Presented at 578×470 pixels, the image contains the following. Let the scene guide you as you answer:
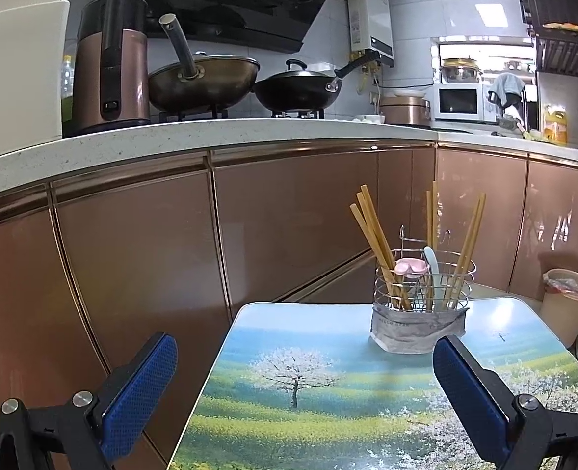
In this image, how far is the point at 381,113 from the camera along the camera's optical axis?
64.69 inches

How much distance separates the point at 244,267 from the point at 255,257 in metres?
0.033

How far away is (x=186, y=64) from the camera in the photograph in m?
0.532

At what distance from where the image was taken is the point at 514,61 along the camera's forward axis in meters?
1.246

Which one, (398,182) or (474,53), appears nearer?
(398,182)

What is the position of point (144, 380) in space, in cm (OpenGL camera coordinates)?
(-4.7, -4.6, -8.1)

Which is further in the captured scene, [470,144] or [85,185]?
[470,144]

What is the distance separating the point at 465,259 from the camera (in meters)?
0.379

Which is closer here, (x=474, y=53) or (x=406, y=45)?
(x=474, y=53)

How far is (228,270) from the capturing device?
54.2 cm

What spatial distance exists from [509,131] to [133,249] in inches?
71.81

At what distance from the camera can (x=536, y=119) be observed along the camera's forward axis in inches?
50.00

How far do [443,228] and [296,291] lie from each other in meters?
0.979

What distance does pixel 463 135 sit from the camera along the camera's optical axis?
3.705ft

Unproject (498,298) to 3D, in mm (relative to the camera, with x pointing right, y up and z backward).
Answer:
(433, -129, -509)

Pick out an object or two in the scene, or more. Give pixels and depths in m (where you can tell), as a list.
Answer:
- white counter (152,132): 0.384 m
- pale blue spoon (433,262): 0.400 m
- wire utensil holder (422,299)
- small table (324,427): 0.297 m
- pink spoon (409,267): 0.399 m

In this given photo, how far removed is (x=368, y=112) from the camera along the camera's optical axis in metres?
1.766
